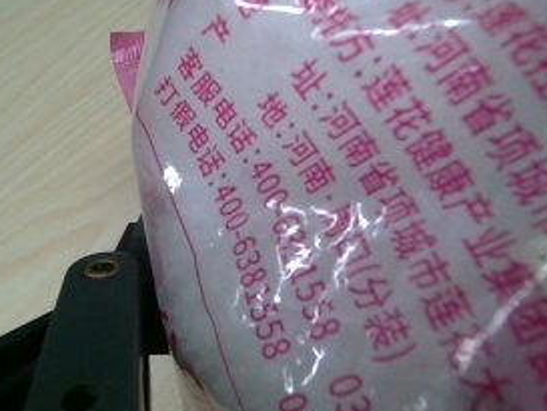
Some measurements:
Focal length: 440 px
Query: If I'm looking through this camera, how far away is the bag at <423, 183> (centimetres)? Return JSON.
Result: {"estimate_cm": 5.9}
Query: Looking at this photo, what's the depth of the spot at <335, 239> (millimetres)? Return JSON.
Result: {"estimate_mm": 63}
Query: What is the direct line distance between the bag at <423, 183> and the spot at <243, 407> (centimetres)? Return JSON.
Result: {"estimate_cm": 4.2}
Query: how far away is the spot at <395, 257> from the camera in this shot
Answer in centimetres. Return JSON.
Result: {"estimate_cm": 5.9}
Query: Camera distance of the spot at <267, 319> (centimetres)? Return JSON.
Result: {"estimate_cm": 6.5}
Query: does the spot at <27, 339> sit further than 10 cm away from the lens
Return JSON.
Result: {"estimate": false}
